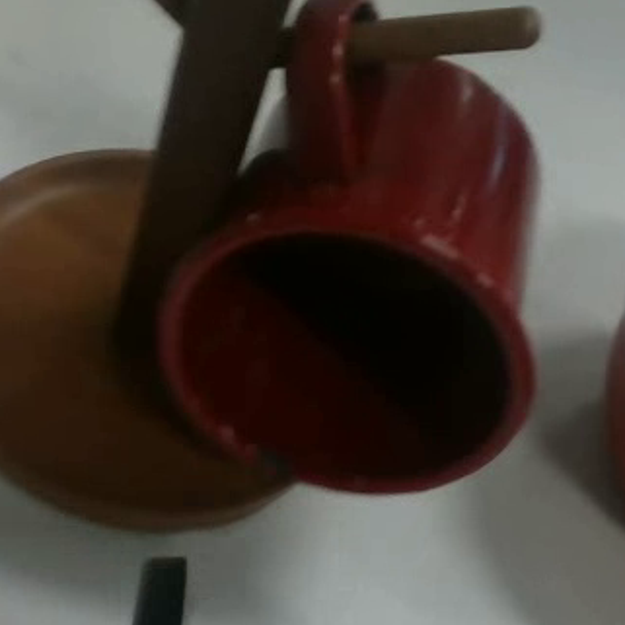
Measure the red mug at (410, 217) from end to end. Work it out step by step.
Actual span ≈ 12.2 cm
Edges: (289, 471), (478, 78)
Apparent span = sqrt((478 - 289)^2 + (471 - 78)^2) = 436 px
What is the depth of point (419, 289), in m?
0.37
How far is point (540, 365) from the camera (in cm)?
45.1
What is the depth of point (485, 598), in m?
0.39
